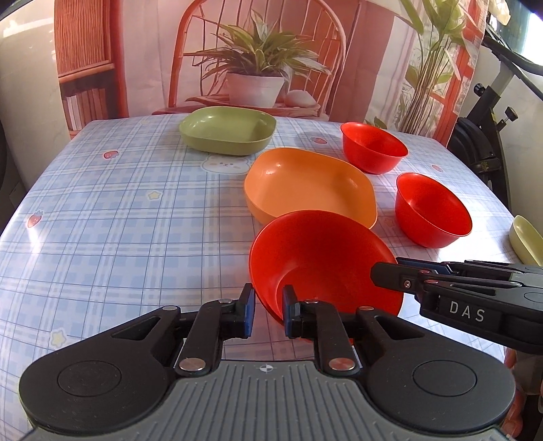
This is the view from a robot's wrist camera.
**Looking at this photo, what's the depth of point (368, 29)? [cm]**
roughly 44.8 cm

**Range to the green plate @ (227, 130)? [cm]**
roughly 40.7 cm

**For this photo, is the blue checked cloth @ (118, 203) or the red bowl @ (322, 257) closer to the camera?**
the red bowl

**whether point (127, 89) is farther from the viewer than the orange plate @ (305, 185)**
yes

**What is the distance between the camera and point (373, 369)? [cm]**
roughly 5.4 cm

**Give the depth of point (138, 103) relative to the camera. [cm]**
roughly 51.4 cm

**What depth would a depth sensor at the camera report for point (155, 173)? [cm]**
roughly 30.9 cm

